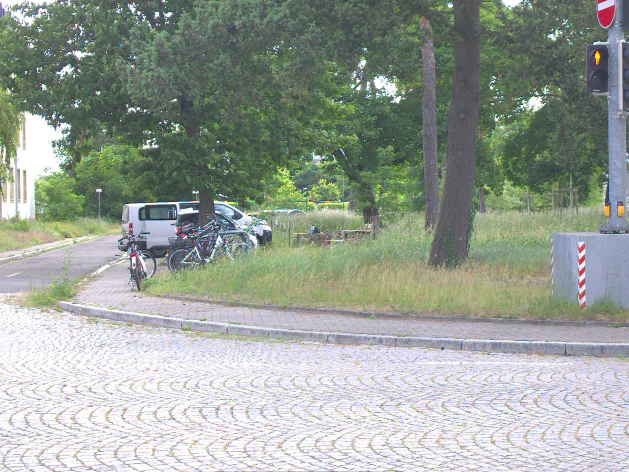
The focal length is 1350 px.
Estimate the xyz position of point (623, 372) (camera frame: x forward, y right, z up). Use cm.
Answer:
(1251, 286, -126)

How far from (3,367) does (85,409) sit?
308cm

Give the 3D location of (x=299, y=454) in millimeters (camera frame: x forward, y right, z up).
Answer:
(8263, -93, -1328)

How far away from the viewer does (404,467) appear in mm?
7876

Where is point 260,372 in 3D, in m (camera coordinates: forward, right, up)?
(12.37, -0.50, -1.24)

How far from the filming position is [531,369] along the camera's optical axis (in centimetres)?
1278

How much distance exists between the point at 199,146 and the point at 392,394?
2615 cm

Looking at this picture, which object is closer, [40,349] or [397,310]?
[40,349]

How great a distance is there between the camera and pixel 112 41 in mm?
34604

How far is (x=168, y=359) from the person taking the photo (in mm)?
13663

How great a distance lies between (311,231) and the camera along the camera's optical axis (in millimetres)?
50554

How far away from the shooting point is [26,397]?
35.6 ft

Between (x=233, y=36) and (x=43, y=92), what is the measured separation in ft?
52.5

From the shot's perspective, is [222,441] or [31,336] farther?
[31,336]

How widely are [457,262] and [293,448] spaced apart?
16441 mm

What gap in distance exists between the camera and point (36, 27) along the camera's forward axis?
35986mm

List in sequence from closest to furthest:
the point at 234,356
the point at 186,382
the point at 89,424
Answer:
the point at 89,424
the point at 186,382
the point at 234,356

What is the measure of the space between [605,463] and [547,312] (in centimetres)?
894

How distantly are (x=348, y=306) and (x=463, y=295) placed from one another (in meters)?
1.63

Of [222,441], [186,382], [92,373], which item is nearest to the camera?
[222,441]

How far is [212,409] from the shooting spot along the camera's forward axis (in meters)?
9.87

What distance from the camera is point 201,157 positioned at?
36182mm

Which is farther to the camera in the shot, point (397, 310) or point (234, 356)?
point (397, 310)
